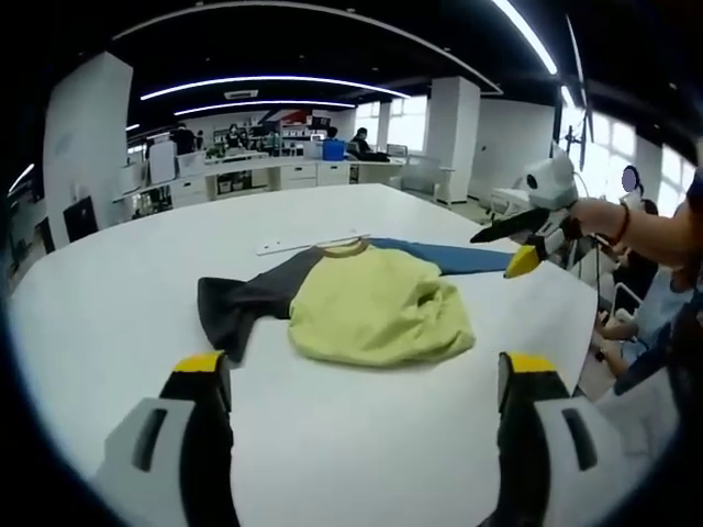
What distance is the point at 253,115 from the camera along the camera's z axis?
4.734 meters

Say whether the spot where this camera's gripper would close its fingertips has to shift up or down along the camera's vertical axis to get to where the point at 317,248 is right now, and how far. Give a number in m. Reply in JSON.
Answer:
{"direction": "up", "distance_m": 0.073}

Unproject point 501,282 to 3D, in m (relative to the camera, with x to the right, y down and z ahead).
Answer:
(0.302, 0.052, 0.436)

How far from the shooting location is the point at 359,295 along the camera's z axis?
1.204 feet

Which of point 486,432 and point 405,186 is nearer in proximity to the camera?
point 486,432

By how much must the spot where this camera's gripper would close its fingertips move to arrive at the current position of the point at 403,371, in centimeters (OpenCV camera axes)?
(5.2, 8.5, 12.8)

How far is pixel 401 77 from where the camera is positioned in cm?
366.3

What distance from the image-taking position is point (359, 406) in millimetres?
210

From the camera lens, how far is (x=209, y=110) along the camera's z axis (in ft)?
13.171

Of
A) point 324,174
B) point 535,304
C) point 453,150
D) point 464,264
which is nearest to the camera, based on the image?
point 535,304

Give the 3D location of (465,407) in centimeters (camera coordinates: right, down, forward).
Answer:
(11.7, 16.9, 20.4)

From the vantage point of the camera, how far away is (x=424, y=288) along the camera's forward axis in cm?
33.8

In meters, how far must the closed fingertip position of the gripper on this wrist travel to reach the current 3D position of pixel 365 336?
0.174

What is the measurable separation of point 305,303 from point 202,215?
2.150ft

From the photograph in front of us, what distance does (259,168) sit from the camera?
200.1 cm

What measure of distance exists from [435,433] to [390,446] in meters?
0.049

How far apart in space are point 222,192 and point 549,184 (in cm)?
486.7

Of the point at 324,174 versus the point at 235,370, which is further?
the point at 324,174

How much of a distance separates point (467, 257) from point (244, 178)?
463.5 cm

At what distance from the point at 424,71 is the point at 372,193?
406.0 centimetres

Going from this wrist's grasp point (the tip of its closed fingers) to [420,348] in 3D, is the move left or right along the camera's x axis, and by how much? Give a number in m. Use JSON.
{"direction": "right", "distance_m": 0.073}

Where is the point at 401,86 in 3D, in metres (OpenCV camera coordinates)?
(0.901, -3.954, 4.177)

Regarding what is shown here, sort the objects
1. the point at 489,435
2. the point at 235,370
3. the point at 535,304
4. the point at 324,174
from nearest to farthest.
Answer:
the point at 489,435
the point at 235,370
the point at 535,304
the point at 324,174

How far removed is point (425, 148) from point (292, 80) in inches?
131.35

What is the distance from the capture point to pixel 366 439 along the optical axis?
177mm

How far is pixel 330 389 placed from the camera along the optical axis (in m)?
0.228

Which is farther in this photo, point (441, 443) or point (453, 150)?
point (453, 150)
